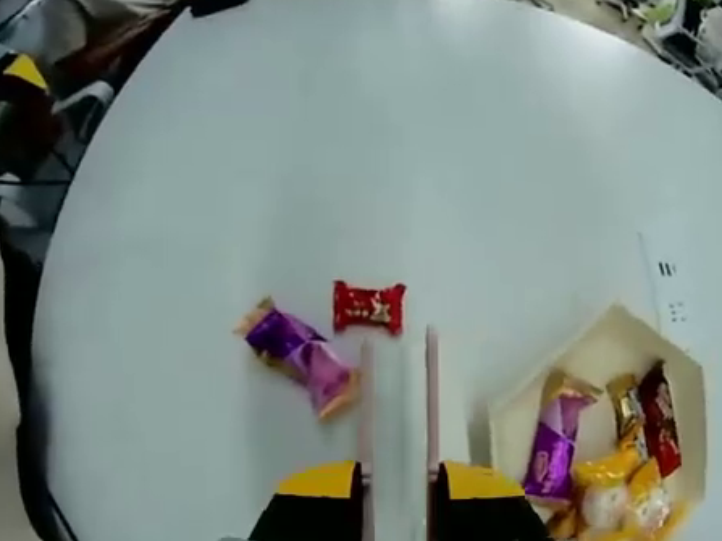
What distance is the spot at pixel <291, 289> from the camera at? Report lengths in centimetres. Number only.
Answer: 21.6
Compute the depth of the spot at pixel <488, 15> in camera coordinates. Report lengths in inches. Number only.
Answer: 14.2
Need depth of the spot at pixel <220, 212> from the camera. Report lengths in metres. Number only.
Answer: 0.239
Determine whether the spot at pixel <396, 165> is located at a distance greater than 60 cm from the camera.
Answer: No.
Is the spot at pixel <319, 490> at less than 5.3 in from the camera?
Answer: Yes.
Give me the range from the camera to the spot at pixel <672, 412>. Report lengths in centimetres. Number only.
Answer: 15.6
